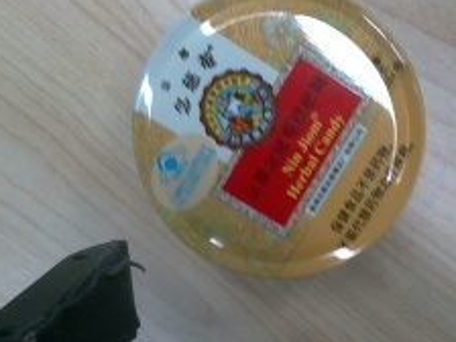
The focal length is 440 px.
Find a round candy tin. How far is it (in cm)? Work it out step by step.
Pixel: (277, 117)
Edge pixels: (135, 134), (424, 134)
Apparent span = 424 - 135 = 289 px
True span ~ 6.7 cm
Distance from the camera = focal length * true span / apparent span = 440 * 6.7 / 289 = 10.2 cm
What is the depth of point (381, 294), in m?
0.14
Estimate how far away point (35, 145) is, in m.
0.12
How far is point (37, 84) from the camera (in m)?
0.12
